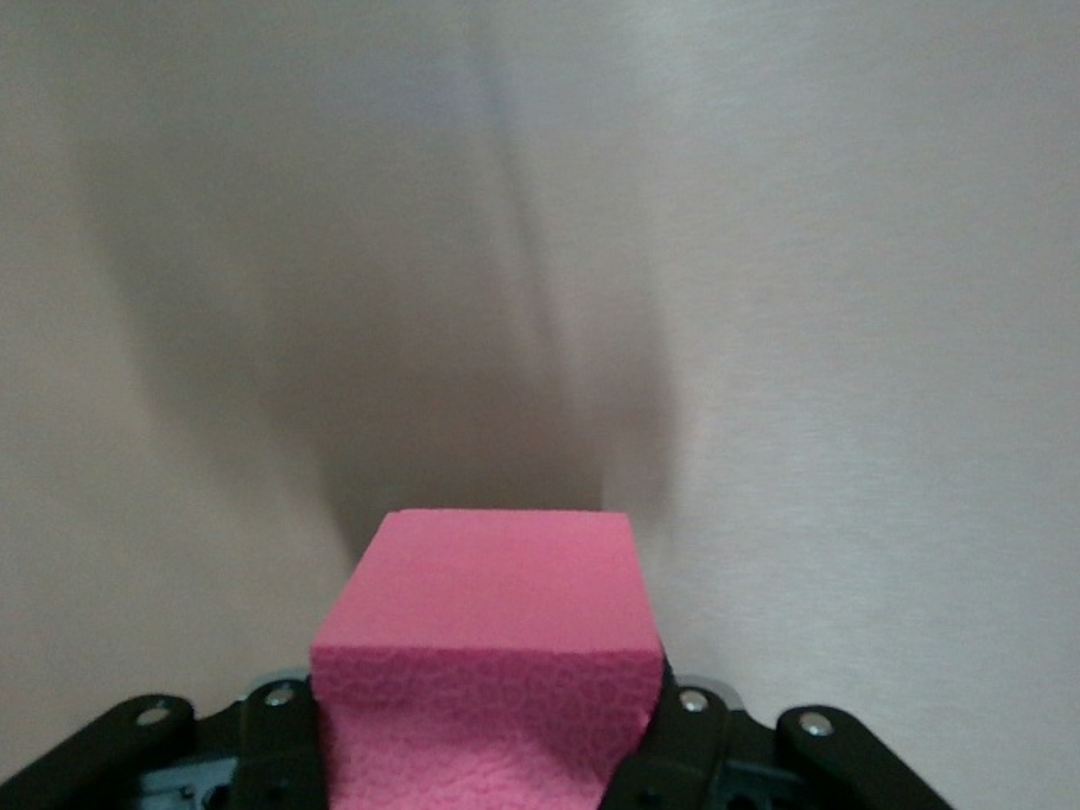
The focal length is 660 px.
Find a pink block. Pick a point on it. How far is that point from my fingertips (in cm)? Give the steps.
Where the fingertips would meet: pixel (504, 659), depth: about 16.4 cm
Pink block: pixel (490, 657), depth: about 11.0 cm
Ahead = object depth - fingertip depth = 11.0 - 16.4 = -5.4 cm
Right of the fingertips: about 0.1 cm
Down from the fingertips: about -2.1 cm
Straight-line distance = sqrt(ahead^2 + right^2 + down^2) = sqrt((-5.4)^2 + 0.1^2 + (-2.1)^2) = 5.8 cm
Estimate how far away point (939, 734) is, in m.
0.182
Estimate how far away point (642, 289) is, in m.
0.167
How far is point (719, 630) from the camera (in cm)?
18.3
